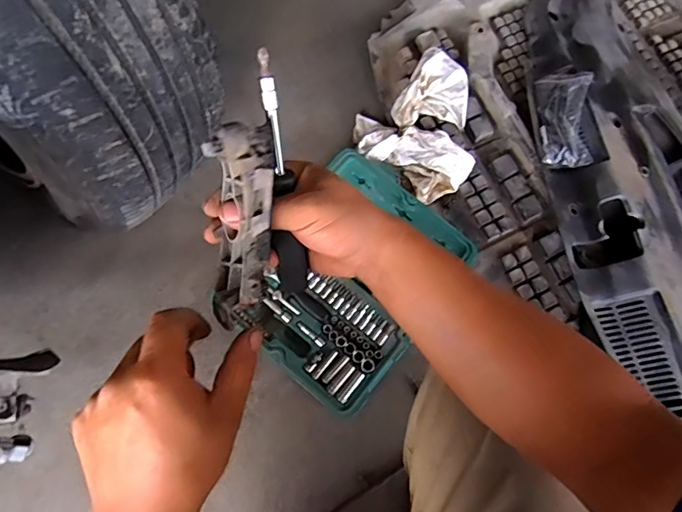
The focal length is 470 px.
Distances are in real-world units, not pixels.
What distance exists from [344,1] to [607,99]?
1.895ft

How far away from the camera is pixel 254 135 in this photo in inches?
11.29

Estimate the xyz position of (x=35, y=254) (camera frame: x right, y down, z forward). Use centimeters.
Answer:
(-46.2, -0.2, 74.8)

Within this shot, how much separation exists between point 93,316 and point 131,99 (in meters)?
0.449

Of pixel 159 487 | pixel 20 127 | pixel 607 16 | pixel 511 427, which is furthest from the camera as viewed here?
pixel 607 16

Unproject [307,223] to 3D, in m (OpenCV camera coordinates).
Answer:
(-0.022, -0.022, 0.316)

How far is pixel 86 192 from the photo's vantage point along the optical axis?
1.558ft

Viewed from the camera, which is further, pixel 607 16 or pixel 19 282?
pixel 607 16

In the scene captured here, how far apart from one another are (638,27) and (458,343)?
1000 millimetres

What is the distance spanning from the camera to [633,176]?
0.770 m

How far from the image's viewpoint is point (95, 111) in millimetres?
403

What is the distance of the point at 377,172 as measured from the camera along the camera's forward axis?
79.0 cm

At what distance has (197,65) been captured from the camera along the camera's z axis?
1.536 ft

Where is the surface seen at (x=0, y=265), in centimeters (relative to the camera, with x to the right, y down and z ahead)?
(-51.7, 1.3, 75.5)

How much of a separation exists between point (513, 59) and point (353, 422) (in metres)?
0.740

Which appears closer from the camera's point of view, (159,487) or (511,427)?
(159,487)

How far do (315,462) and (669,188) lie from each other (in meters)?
0.743

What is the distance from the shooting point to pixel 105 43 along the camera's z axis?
38.2 centimetres

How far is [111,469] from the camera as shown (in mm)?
256

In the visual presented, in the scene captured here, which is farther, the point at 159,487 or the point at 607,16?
the point at 607,16

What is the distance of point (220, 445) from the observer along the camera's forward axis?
0.274 meters

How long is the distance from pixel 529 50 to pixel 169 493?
0.946m

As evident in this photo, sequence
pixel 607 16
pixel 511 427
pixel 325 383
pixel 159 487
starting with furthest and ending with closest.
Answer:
pixel 607 16 → pixel 325 383 → pixel 511 427 → pixel 159 487
